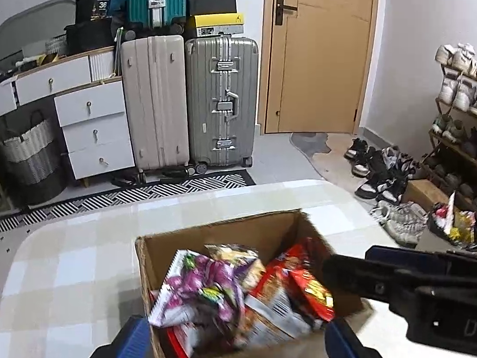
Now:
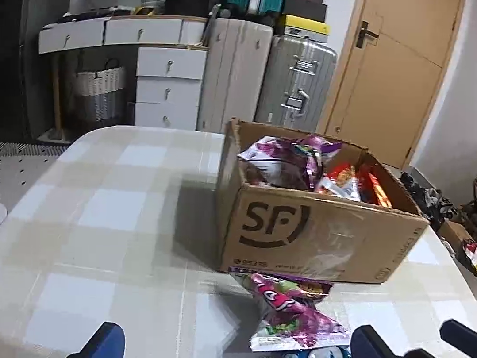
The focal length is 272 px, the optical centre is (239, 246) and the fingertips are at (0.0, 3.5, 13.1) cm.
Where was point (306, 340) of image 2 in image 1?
out of view
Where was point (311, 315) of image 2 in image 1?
out of view
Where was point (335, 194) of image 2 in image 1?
[262, 317]
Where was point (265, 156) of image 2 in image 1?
[175, 308]
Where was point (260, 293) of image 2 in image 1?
out of view
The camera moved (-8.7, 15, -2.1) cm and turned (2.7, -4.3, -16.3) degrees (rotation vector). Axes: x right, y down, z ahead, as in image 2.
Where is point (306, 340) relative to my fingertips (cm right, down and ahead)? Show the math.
Match in image 1: out of view, so can't triangulate
Depth by eye ≈ 22.3 cm
Right of the camera ≈ 5.8 cm
Down from the camera ≈ 8.2 cm
From the fingertips = (right, down, depth) - fingertips = (5.8, 8.2, 22.3) - (0.0, 3.5, 13.1) = (5.8, 4.7, 9.2) cm
Between the fingers? no
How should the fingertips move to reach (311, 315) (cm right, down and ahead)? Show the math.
Match in image 1: out of view, so can't triangulate
Depth by eye ≈ 22.8 cm
Right of the camera ≈ 6.3 cm
Down from the camera ≈ 6.1 cm
From the fingertips = (right, down, depth) - fingertips = (6.3, 6.1, 22.8) - (0.0, 3.5, 13.1) = (6.3, 2.6, 9.7) cm
Between the fingers? no
